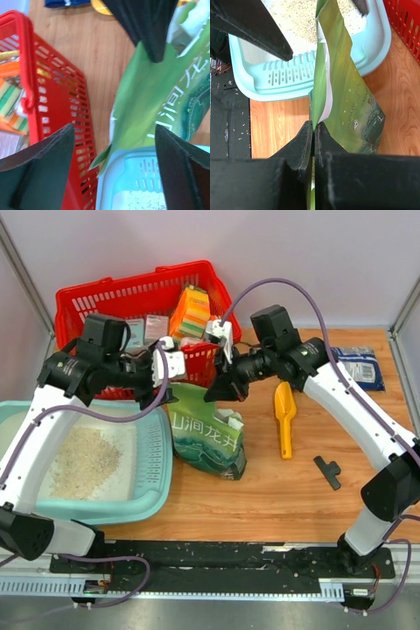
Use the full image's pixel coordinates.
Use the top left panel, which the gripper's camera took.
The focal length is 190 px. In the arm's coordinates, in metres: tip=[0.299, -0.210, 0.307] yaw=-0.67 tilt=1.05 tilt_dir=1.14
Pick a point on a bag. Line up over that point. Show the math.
Bag: pixel (163, 96)
Where the gripper would land: (114, 128)
Error right in the image ~ 0.028 m
Error up in the image ~ 0.036 m
Image right, in the arm's axes = (cos(yaw), sin(yaw)) = (cos(-0.67), sin(-0.67)) = (0.784, -0.621)
Image up, in the arm's axes = (-sin(yaw), cos(yaw)) = (0.621, 0.784)
Move = error right * image right + error up * image up = 0.028 * (0.784, -0.621) + 0.036 * (0.621, 0.784) = (0.044, 0.011) m
Goal = tip + move = (0.299, -0.210) + (0.044, 0.011) = (0.343, -0.199) m
Length of the move = sqrt(0.044**2 + 0.011**2) = 0.045 m
Lined up before the move (within 0.02 m)? 0.045 >= 0.02, so no
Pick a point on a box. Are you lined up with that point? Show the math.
Box: pixel (133, 168)
Where the gripper would land: (114, 128)
Error right in the image ~ -0.044 m (measured parallel to the ground, though from here the point appears right of the landing spot)
Error up in the image ~ -0.070 m
Image right, in the arm's axes = (cos(yaw), sin(yaw)) = (cos(-0.67), sin(-0.67)) = (0.784, -0.621)
Image up, in the arm's axes = (-sin(yaw), cos(yaw)) = (0.621, 0.784)
Move = error right * image right + error up * image up = -0.044 * (0.784, -0.621) + (-0.070) * (0.621, 0.784) = (-0.078, -0.028) m
Goal = tip + move = (0.299, -0.210) + (-0.078, -0.028) = (0.221, -0.238) m
Length of the move = sqrt((-0.078)**2 + (-0.028)**2) = 0.083 m
Lined up (within 0.02 m)? 0.083 >= 0.02, so no
